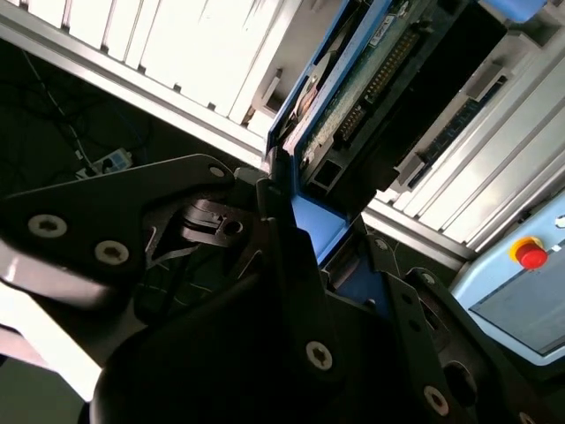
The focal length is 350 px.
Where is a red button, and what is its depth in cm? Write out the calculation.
Position in the image: (531, 255)
Edges: (521, 246), (541, 266)
Span in the image = √((541 − 521)² + (266 − 246)²) = 28 px
True span ≈ 3.1 cm
Depth = focal length × true span ÷ span in the image = 350 × 3.1 ÷ 28 = 38.8 cm
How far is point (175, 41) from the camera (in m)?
0.34
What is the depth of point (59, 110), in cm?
122.9
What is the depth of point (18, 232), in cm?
6.3
